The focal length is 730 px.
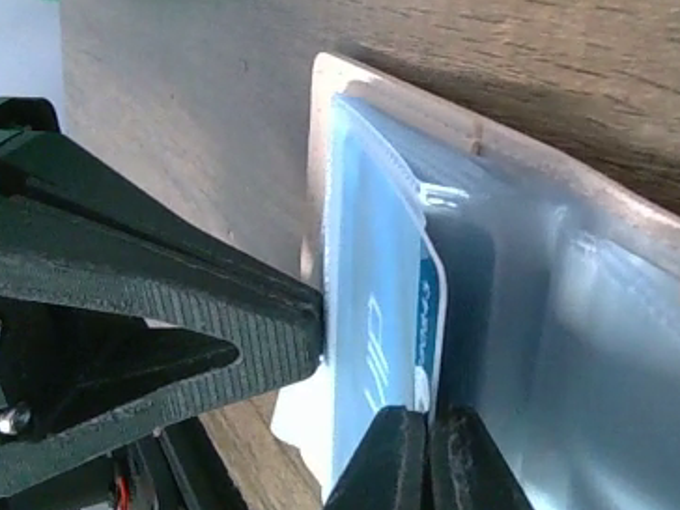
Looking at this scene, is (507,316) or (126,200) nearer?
(507,316)

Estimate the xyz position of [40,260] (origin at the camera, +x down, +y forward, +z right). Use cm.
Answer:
(0.1, 14.0, -5.4)

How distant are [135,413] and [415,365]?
7.9cm

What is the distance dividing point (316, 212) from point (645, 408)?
0.10 meters

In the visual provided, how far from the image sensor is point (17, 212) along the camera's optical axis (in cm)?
14.8

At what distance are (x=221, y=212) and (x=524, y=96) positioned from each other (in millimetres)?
156

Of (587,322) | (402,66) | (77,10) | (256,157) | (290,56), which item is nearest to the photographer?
(587,322)

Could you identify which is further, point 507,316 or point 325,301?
point 325,301

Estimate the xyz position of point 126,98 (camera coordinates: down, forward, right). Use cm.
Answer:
(-7.9, 37.2, -10.7)

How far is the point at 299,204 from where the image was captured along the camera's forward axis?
0.18 metres

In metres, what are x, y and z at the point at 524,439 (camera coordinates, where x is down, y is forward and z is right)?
(0.026, 0.104, 0.026)

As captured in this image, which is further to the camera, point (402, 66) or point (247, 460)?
point (247, 460)

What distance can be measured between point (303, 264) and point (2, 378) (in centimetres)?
6.9

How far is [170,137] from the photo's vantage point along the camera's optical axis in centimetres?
29.6

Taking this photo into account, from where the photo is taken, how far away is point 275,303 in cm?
14.9

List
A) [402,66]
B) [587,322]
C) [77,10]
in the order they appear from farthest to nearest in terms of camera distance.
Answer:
[77,10]
[402,66]
[587,322]

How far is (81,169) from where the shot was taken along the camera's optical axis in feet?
0.54

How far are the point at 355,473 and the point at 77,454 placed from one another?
10.7 cm

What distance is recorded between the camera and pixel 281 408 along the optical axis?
0.21 m

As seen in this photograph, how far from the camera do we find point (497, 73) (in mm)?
107

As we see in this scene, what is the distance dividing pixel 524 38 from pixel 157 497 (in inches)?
11.97

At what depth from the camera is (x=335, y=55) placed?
15.3 centimetres

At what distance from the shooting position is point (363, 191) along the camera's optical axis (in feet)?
0.41
